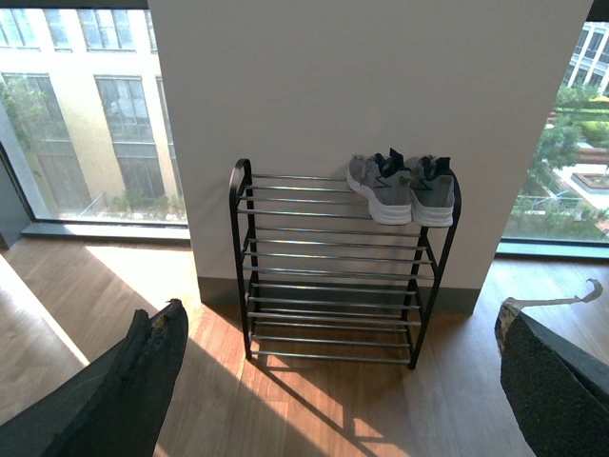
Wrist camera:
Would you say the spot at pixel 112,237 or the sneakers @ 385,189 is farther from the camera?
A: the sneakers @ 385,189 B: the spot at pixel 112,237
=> B
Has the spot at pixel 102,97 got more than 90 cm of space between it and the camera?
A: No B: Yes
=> B
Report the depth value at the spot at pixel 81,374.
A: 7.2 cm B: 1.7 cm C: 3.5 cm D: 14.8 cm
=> A
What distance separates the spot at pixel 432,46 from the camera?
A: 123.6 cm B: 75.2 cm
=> B
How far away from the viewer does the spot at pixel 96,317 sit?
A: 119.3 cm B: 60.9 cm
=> A
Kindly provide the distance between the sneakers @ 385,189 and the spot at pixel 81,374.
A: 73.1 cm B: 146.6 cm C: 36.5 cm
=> A
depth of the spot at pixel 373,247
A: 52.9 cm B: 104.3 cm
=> B
